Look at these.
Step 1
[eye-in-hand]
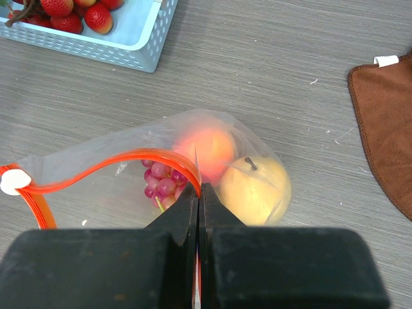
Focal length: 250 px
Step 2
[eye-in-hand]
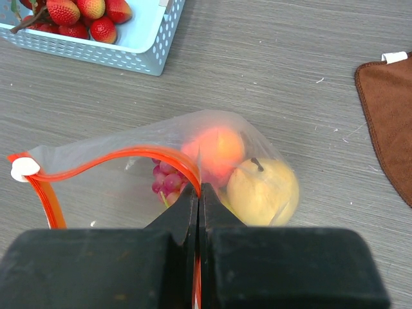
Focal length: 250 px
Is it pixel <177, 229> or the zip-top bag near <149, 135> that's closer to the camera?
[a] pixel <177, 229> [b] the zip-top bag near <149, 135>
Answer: a
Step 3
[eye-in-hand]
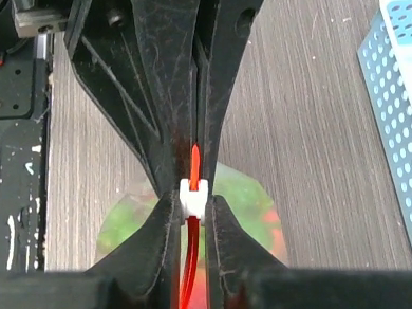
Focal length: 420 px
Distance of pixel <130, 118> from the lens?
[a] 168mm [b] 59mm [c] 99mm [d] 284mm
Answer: a
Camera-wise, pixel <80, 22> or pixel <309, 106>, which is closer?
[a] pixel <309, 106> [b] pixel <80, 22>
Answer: b
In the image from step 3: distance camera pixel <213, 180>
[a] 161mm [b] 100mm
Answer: a
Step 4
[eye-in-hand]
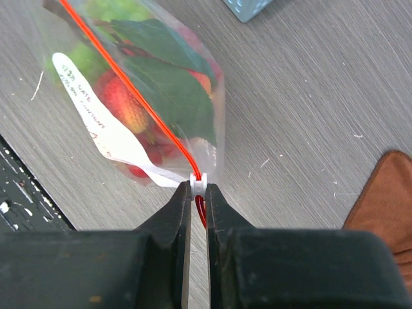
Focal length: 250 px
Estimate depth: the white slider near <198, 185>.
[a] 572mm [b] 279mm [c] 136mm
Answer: c
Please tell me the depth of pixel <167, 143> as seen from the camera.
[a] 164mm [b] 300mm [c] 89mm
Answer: a
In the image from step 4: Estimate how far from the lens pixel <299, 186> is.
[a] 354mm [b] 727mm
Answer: a
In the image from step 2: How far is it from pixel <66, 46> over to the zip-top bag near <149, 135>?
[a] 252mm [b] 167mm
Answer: b
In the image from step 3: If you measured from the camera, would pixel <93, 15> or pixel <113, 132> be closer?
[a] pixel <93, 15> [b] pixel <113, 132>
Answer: a
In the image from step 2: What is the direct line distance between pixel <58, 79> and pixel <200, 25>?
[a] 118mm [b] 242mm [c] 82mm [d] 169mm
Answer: b
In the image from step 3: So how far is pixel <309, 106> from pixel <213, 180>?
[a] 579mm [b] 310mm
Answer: b
